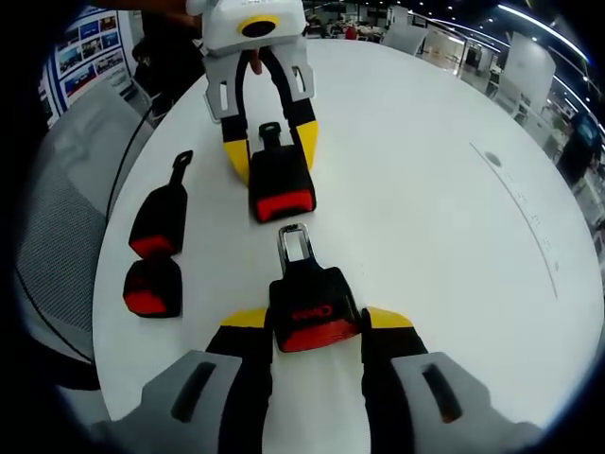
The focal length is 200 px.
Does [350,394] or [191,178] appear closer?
[350,394]

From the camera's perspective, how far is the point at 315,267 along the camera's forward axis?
130mm

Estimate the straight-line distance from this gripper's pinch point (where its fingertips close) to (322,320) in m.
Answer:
0.030

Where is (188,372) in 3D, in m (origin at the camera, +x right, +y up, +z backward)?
(-0.040, -0.049, -0.044)

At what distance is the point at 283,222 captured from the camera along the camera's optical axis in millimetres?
164

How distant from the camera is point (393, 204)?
17.2 centimetres

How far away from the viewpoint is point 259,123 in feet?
0.854

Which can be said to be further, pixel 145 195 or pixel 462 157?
pixel 462 157

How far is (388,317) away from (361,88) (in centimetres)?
43.3

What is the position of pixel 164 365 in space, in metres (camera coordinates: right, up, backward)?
(-0.112, -0.110, -0.096)

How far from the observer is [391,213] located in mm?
167

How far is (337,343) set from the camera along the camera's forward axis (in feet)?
0.368

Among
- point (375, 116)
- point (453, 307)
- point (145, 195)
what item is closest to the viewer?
point (453, 307)

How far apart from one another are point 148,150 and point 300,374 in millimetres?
397

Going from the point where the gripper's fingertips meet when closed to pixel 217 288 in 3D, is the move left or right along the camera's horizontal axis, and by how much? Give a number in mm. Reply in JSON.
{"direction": "left", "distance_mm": 72}

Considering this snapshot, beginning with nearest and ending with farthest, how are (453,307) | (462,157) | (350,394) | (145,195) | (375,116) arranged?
1. (350,394)
2. (453,307)
3. (145,195)
4. (462,157)
5. (375,116)

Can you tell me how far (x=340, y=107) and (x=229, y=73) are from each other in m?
0.216

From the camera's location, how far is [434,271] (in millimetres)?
135

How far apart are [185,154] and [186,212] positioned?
4.34 inches

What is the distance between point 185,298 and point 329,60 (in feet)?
2.494

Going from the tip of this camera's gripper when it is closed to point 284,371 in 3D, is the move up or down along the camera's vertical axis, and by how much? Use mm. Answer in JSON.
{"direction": "down", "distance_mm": 32}

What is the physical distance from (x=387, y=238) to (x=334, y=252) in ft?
0.149

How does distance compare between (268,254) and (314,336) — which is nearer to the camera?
(314,336)

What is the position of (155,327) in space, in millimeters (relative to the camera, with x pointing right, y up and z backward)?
(-126, -85, -113)

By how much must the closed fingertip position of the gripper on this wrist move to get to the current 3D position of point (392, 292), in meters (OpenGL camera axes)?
(0.056, 0.013, -0.004)

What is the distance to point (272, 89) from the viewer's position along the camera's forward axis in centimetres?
35.0

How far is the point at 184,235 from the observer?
0.160m
